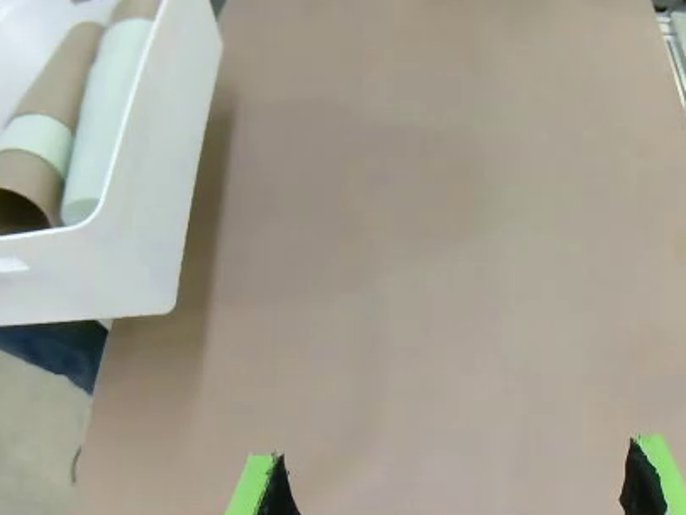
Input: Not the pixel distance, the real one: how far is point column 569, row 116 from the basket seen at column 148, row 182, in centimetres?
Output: 45.0 centimetres
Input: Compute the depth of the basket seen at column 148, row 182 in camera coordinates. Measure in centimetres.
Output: 42.6 centimetres
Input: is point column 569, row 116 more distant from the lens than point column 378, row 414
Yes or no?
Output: yes
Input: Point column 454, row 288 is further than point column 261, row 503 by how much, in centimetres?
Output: 43.6 centimetres
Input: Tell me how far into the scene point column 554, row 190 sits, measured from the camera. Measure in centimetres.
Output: 58.6 centimetres
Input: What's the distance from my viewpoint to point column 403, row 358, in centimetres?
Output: 52.8 centimetres
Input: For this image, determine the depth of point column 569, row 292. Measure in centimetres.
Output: 53.0 centimetres
